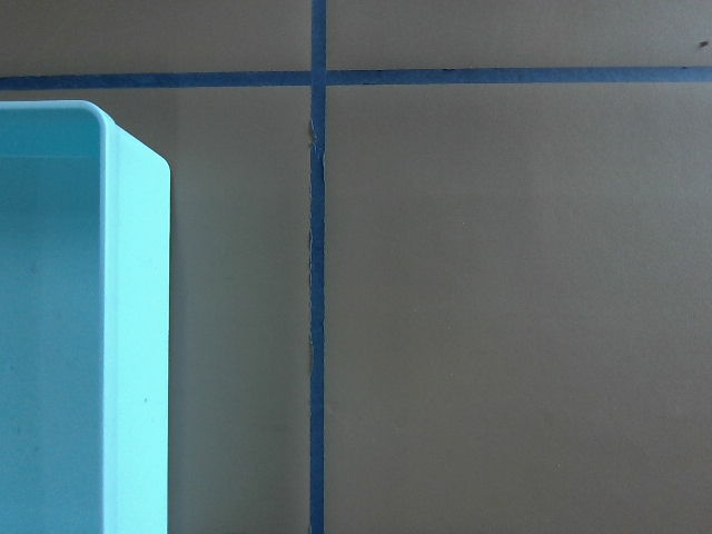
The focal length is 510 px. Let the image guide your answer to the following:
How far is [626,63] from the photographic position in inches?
13.88

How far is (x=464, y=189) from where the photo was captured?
358mm

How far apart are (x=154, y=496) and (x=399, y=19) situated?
364 millimetres

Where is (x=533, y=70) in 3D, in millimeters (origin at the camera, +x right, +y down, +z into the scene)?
(121, -134, 355)

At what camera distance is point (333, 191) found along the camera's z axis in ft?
1.187

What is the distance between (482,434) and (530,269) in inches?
4.73

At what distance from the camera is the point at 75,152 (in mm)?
352

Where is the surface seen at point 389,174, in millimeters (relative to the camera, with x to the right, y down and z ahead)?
(23, -64, 360)

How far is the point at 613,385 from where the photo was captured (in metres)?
0.357

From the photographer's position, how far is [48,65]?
368 mm

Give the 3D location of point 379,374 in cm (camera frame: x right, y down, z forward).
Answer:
(1.6, 7.7, 36.3)

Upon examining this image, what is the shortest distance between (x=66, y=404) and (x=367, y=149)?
28.3 centimetres

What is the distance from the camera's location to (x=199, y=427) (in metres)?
0.368

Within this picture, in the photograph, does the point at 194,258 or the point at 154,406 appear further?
the point at 194,258

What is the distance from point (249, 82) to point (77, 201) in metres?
0.149

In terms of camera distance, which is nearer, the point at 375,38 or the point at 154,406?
the point at 154,406

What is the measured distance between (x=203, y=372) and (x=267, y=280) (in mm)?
80

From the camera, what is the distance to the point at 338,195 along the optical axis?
0.362 m

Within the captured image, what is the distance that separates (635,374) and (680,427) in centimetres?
4.8

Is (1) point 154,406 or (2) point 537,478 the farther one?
(2) point 537,478

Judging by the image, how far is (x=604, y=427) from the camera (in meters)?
0.358
